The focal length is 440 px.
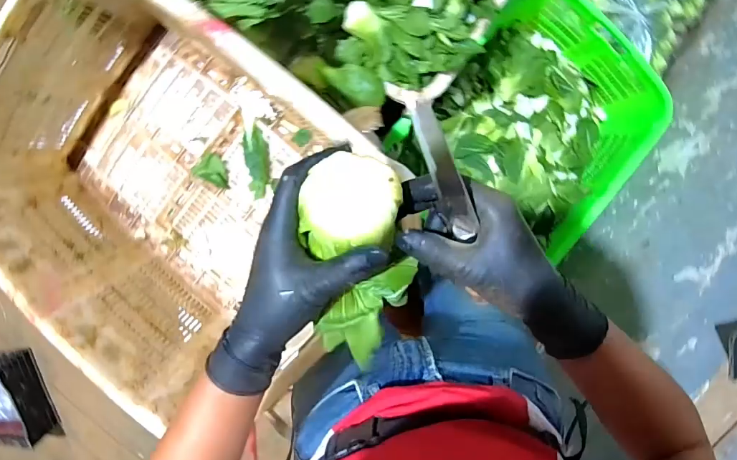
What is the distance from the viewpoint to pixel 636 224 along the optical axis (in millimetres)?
900

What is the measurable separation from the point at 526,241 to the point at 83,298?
0.640 meters

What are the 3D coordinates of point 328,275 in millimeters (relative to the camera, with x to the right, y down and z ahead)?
(-25, 28, 270)

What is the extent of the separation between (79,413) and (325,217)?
6.394 feet

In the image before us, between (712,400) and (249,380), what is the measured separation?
644 mm

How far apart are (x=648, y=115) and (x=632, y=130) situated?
6.5 centimetres

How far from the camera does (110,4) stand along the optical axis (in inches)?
24.49

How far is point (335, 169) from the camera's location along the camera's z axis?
26.8cm

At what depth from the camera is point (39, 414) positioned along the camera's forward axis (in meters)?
1.288

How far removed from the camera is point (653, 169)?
0.970 m

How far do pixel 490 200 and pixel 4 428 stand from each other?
2124 millimetres

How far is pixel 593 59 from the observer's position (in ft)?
3.576

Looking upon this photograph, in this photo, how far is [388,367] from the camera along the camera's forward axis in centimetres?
43.7

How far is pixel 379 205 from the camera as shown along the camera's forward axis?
26.1cm

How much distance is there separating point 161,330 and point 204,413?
469mm

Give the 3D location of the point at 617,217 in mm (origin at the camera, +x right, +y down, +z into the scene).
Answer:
(638, -54, 1003)

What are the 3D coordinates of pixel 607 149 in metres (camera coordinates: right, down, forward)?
(0.650, -0.240, 1.066)

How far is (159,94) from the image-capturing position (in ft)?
2.555
